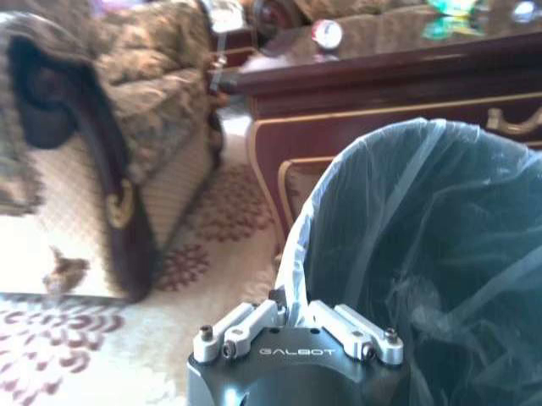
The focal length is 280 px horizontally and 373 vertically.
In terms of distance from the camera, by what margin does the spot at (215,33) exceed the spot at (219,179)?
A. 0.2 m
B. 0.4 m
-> B
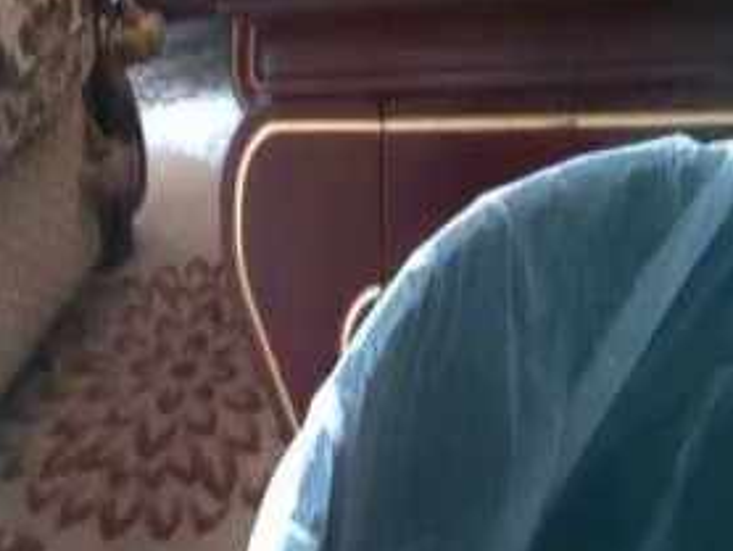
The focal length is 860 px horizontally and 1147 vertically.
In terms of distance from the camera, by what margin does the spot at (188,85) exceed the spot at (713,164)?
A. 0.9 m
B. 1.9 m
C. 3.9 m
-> B
